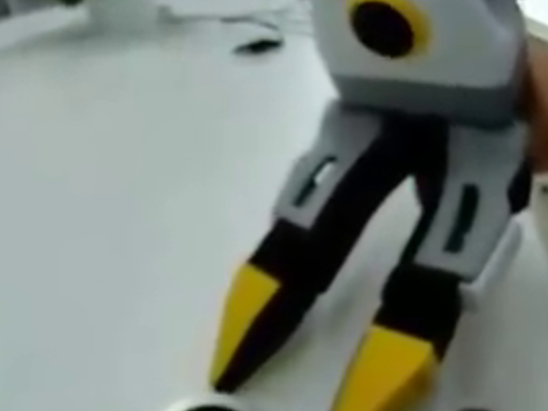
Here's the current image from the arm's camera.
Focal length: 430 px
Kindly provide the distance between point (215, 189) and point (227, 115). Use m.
0.133 m

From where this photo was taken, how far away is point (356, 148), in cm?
17.1 cm

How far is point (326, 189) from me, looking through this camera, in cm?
16.7 cm

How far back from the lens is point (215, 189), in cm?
27.8 cm

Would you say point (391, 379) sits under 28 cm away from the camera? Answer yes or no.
Yes

